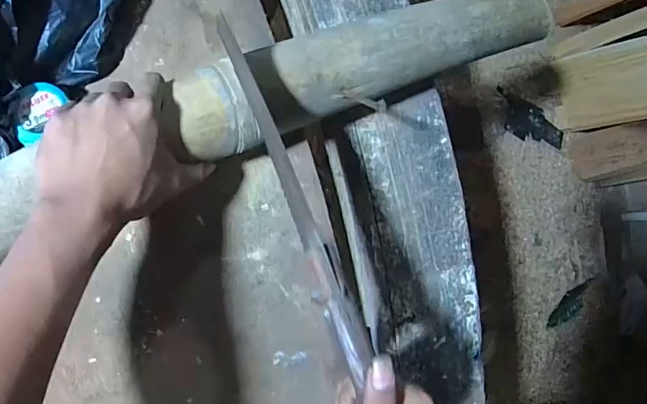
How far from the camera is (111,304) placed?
40.6 cm

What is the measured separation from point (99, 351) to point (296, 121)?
0.28 m

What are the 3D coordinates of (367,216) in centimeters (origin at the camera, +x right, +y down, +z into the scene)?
(4.6, 1.5, 51.4)

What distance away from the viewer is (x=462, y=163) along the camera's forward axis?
121.2cm

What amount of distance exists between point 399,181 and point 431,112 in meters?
0.09

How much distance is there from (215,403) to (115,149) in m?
0.27

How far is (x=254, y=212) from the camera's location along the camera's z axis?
46.3cm

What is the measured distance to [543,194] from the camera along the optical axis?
1276mm

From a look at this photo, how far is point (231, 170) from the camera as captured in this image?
456 millimetres

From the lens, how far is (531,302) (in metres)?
1.26

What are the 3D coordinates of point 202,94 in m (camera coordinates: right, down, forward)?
(-0.091, -0.086, 0.378)

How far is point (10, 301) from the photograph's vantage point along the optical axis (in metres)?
0.23

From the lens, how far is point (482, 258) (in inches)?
47.63

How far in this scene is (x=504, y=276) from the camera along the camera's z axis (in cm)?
123.0

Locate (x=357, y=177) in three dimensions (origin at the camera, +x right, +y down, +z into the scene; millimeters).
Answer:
(36, -26, 519)
